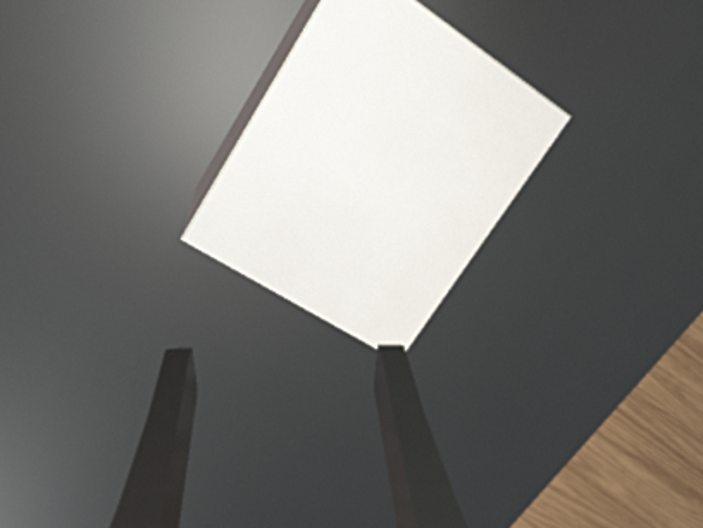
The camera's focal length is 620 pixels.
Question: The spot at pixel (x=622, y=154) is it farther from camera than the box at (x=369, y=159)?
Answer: yes

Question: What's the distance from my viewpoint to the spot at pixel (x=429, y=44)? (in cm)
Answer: That's 17.5 cm.

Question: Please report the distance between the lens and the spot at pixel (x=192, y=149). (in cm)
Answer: About 26.3 cm.

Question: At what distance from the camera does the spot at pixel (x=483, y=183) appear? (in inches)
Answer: It's 7.5 in away.

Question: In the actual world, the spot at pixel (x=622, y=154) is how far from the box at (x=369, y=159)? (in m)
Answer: Estimated: 0.173 m.

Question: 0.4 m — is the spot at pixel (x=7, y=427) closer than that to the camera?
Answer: yes

